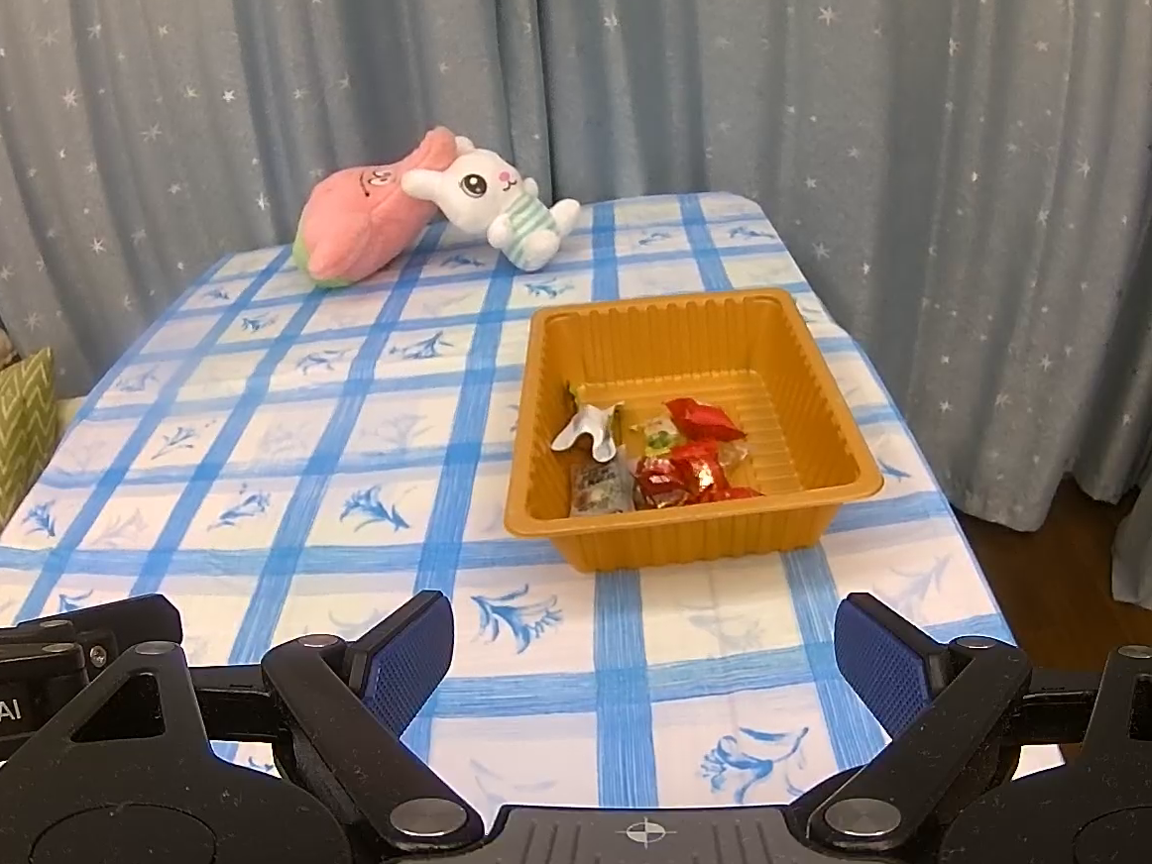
the orange basket measured width = 0.211 meters.
the orange basket distance to camera = 0.617 meters.
farther item, the red snack packet at 698,417 vs the pink plush = The pink plush.
spatial distance the pink plush at 357,221 to the orange basket at 743,351 = 0.461 meters.
